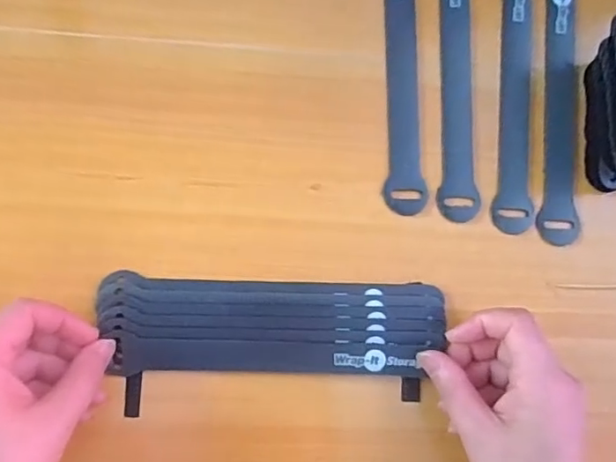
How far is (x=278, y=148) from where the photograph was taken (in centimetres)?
34.7

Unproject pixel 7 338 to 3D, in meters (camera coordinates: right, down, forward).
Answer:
(-0.143, 0.051, 0.254)

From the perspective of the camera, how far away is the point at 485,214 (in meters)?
0.349

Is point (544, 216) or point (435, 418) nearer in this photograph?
point (435, 418)

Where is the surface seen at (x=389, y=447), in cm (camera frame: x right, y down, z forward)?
(4.9, 12.9, 31.3)

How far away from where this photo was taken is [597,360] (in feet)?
1.147

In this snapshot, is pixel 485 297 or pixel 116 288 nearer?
pixel 116 288

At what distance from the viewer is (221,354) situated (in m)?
0.317

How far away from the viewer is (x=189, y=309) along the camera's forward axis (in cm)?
31.5

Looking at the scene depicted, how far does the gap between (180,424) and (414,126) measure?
0.232 m

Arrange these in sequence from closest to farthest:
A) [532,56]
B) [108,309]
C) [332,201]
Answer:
[108,309] → [332,201] → [532,56]

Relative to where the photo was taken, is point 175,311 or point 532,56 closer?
point 175,311

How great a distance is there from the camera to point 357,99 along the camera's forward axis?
1.165ft

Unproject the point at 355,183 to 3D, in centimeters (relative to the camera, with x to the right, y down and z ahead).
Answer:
(2.9, -2.8, 34.2)

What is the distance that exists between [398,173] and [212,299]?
0.454 feet

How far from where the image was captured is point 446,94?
14.23 inches

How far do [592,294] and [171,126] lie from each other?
0.288 m

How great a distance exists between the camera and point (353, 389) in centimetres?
32.3

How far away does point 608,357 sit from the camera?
350mm

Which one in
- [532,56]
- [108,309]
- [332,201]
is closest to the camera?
[108,309]

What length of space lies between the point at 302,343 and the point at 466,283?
110 millimetres

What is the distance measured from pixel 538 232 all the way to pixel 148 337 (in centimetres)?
25.1

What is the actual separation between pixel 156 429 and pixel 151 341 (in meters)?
0.052
